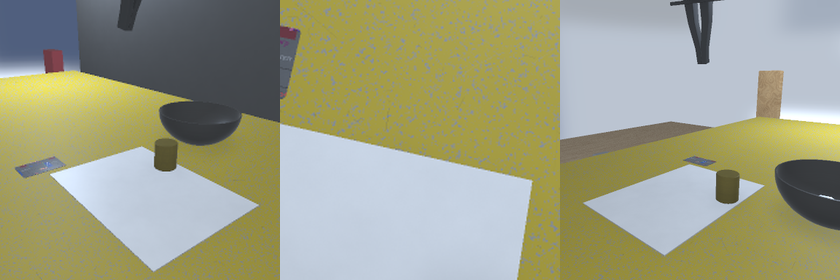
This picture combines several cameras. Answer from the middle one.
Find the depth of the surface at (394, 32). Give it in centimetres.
about 43.0 centimeters
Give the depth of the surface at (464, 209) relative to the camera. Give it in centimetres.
about 41.4 centimeters
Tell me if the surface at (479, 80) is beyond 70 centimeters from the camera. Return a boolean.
false
